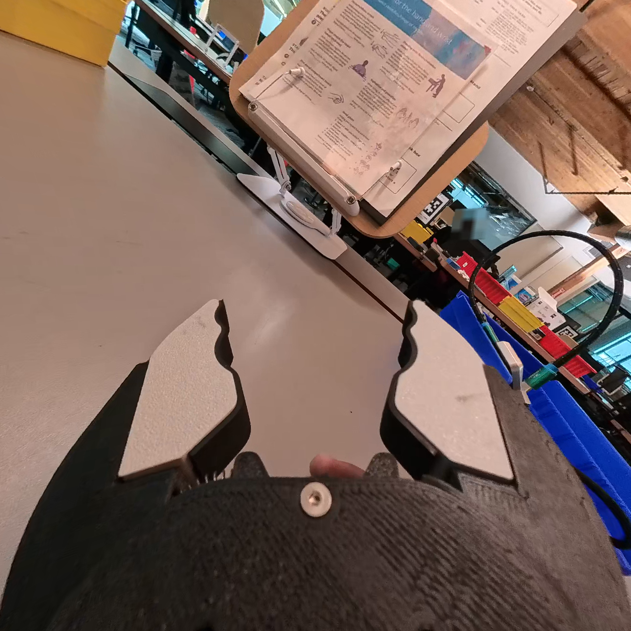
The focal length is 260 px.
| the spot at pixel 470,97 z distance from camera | 14 in |
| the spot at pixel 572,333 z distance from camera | 178 in |
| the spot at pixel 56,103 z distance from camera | 11 in |
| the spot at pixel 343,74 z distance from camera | 15 in |
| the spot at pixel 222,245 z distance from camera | 11 in |
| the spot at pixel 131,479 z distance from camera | 2 in |
